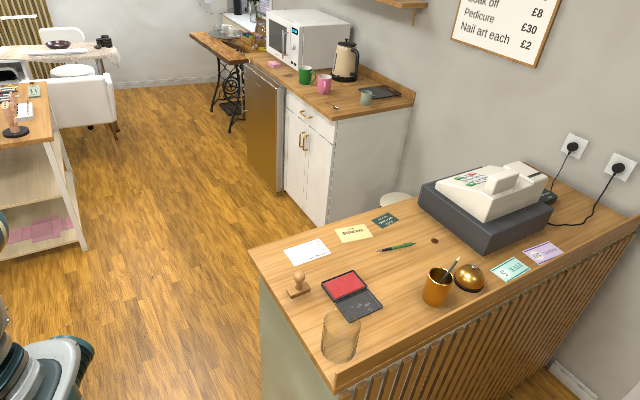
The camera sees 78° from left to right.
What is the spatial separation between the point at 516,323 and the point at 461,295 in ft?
1.052

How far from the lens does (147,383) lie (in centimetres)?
176.5

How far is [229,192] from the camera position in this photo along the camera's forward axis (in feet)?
9.867

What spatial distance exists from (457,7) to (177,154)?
2.465 meters

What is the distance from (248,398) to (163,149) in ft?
7.894

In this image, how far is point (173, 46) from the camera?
4.508 m

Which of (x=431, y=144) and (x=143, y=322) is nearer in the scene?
(x=143, y=322)

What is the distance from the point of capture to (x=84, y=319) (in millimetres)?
2010

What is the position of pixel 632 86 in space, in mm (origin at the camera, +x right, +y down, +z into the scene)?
(1092, -397, 1391)

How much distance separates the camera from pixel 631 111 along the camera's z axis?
1.411 meters

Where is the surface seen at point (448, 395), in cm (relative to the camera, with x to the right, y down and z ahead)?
(42.9, 65.3, 132.9)

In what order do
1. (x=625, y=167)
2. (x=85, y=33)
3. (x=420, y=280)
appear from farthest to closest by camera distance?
1. (x=85, y=33)
2. (x=625, y=167)
3. (x=420, y=280)

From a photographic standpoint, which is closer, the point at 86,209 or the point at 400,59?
the point at 400,59

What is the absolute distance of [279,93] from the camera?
8.334 feet

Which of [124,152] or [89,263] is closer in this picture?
[89,263]

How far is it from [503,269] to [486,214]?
175mm

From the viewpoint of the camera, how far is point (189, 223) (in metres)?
2.679

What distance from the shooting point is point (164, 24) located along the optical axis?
171.22 inches

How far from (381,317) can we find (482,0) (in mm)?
1524

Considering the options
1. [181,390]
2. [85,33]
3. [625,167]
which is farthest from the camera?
[85,33]

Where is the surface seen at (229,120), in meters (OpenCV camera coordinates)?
(-0.919, -0.808, 4.041)

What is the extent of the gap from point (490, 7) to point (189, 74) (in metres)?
3.834

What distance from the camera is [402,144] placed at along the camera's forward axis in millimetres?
2486
